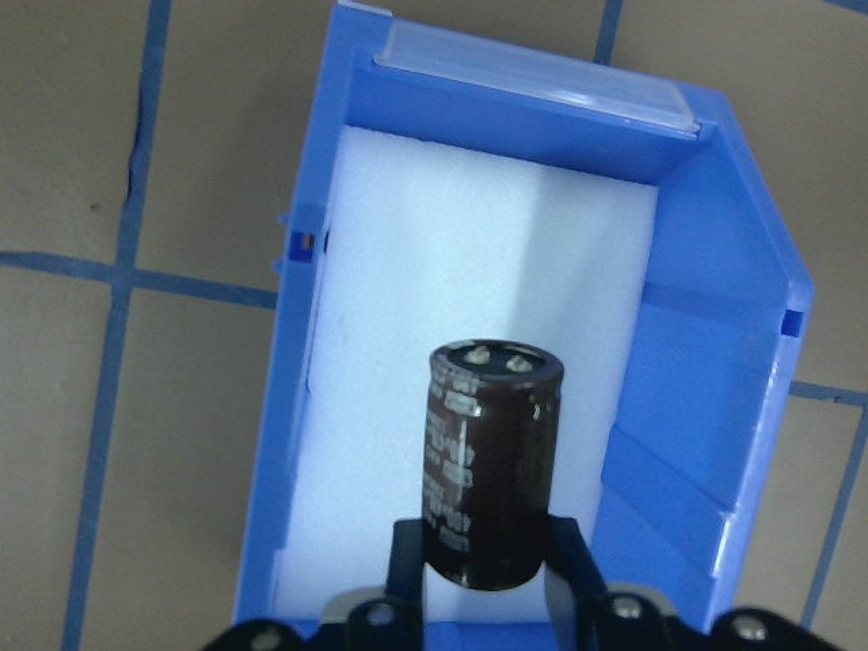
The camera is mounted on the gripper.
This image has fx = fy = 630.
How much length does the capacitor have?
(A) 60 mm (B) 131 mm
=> A
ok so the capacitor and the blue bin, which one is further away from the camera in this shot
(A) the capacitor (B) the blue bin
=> B
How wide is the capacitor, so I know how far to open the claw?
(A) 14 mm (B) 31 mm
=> B
